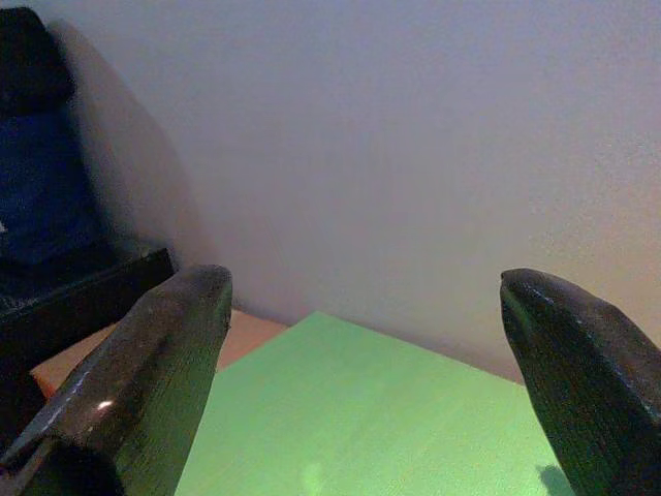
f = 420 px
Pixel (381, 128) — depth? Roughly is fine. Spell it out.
fifty-four centimetres
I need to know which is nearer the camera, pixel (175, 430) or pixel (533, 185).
pixel (175, 430)
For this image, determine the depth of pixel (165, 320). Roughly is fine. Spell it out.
seven centimetres
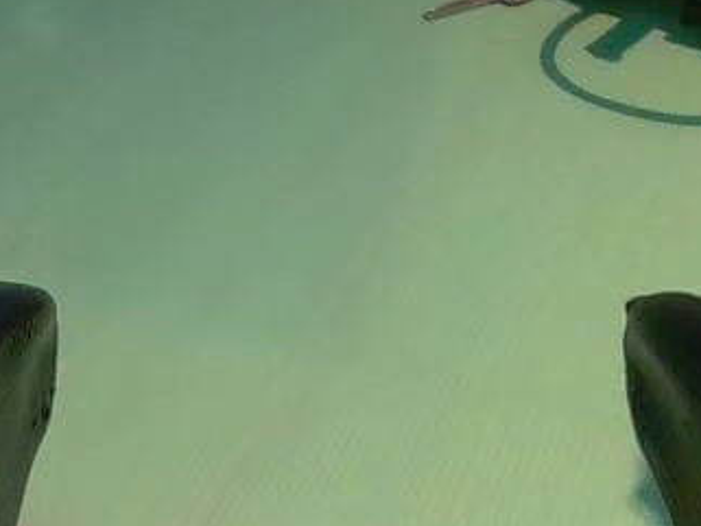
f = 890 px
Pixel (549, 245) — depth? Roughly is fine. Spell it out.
thirty centimetres
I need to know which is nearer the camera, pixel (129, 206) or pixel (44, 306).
pixel (44, 306)
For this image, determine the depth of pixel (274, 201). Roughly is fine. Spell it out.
thirty-two centimetres
